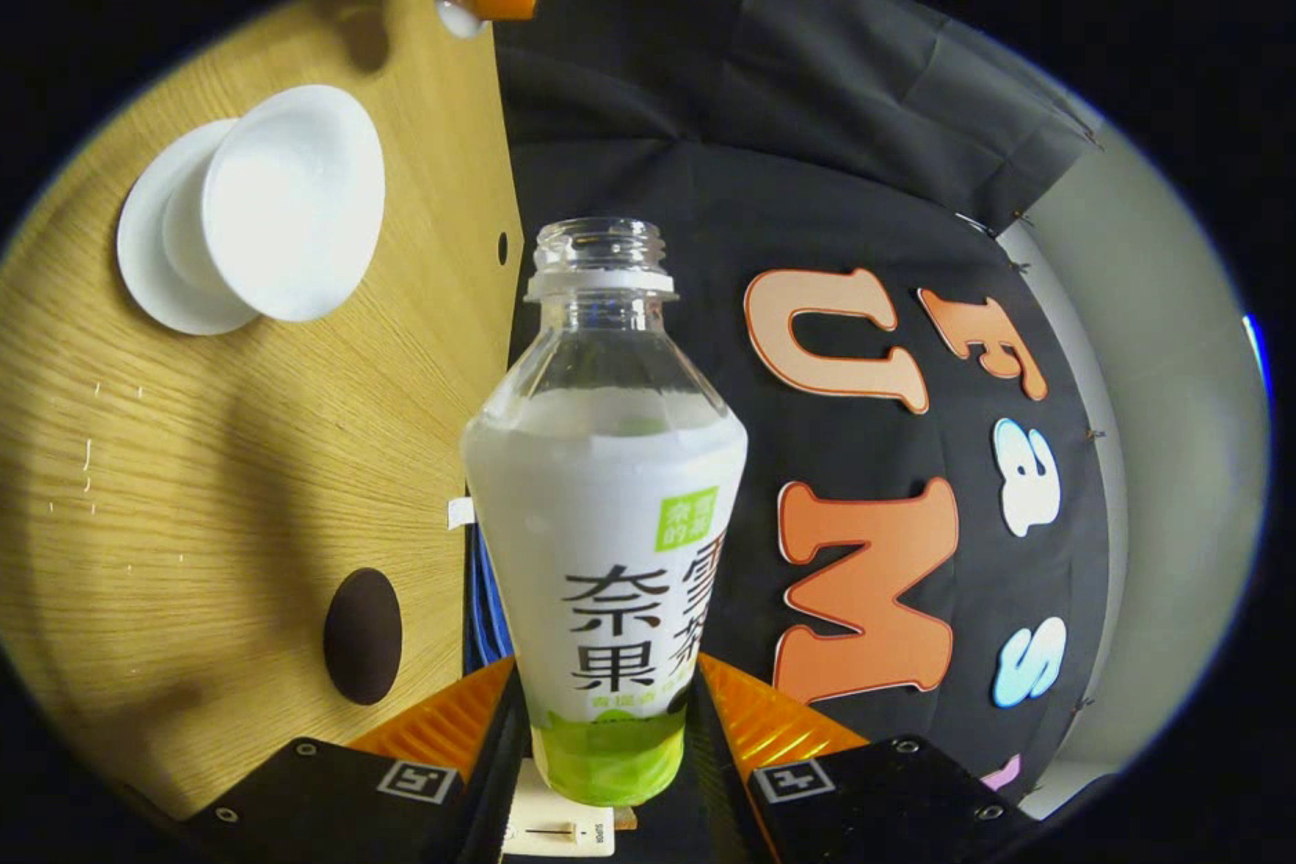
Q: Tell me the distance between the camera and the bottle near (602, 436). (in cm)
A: 7.2cm
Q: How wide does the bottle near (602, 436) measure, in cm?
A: 5.1cm
